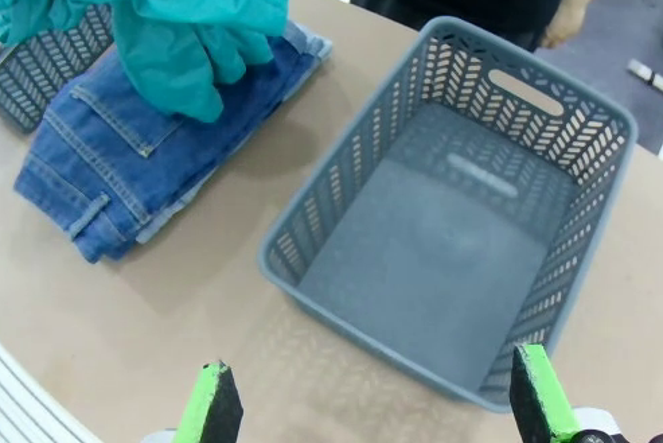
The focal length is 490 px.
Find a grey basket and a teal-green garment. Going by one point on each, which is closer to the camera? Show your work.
Grey basket: pixel (440, 237), depth ≈ 49.2 cm
Teal-green garment: pixel (195, 8), depth ≈ 25.2 cm
Comparison: 25.2 < 49.2
Closer to the camera: teal-green garment
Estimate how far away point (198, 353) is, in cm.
43.5
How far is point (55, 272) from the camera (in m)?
0.445
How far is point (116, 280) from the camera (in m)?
0.450
